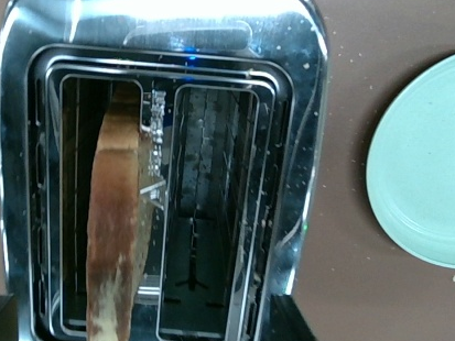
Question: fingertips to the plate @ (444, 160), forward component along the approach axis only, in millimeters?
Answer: 210 mm

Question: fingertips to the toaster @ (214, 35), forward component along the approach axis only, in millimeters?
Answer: 25 mm

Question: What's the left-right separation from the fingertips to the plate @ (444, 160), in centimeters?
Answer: right: 24.8 cm

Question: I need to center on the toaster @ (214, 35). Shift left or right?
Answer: right

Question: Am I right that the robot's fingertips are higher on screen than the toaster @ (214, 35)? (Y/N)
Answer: N

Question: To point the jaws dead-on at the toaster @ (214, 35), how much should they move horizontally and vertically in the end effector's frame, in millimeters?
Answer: right: 28 mm, up: 105 mm

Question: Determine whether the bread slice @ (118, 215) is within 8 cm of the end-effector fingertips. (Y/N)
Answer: Y

